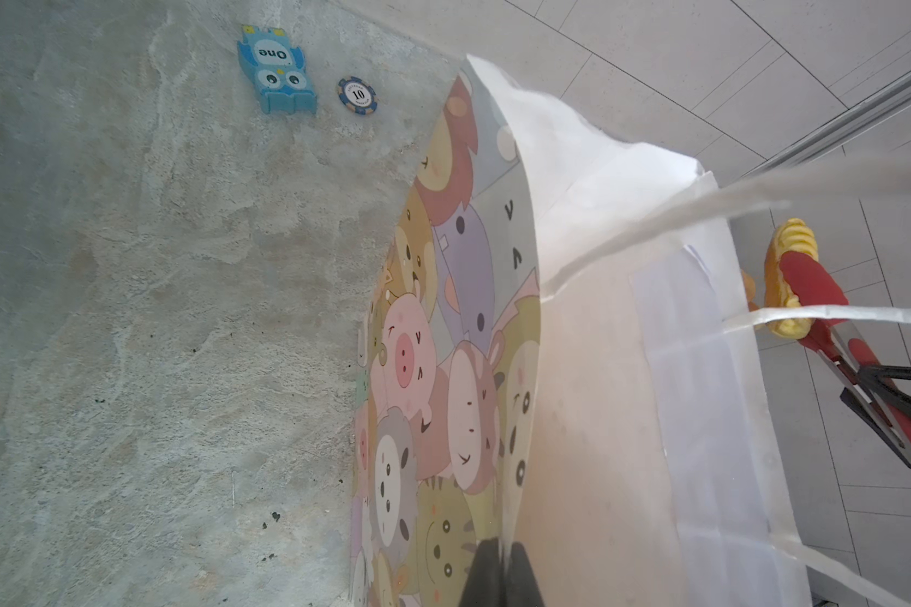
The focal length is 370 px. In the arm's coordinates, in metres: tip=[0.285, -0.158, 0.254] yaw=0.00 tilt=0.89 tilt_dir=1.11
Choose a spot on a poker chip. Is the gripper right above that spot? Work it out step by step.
Poker chip: at (357, 91)
Where the gripper would land: (444, 534)
Error right in the picture ≈ -0.033 m
Error up in the picture ≈ 0.371 m
Picture right, in the arm's axes = (cos(yaw), sin(yaw)) = (cos(0.00), sin(0.00)) = (1.000, 0.000)
Picture up, in the arm's axes = (-sin(yaw), cos(yaw)) = (0.000, 1.000)
Move = error right × picture right + error up × picture up = -0.033 × (1.000, 0.000) + 0.371 × (0.000, 1.000) = (-0.033, 0.371) m
Goal = tip + move = (0.285, -0.158) + (-0.033, 0.371) = (0.252, 0.213) m
Distance to move = √((-0.033)² + 0.371²) = 0.372 m
Lined up (within 0.02 m)? 0.372 ≥ 0.02, so no
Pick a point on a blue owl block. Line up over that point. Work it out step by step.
Blue owl block: at (269, 60)
Where the gripper would land: (444, 534)
Error right in the picture ≈ -0.108 m
Error up in the picture ≈ 0.350 m
Picture right, in the arm's axes = (cos(yaw), sin(yaw)) = (cos(0.00), sin(0.00)) = (1.000, 0.000)
Picture up, in the arm's axes = (-sin(yaw), cos(yaw)) = (0.000, 1.000)
Move = error right × picture right + error up × picture up = -0.108 × (1.000, 0.000) + 0.350 × (0.000, 1.000) = (-0.108, 0.350) m
Goal = tip + move = (0.285, -0.158) + (-0.108, 0.350) = (0.177, 0.192) m
Distance to move = √((-0.108)² + 0.350²) = 0.366 m
Already lined up (within 0.02 m)? 0.366 ≥ 0.02, so no
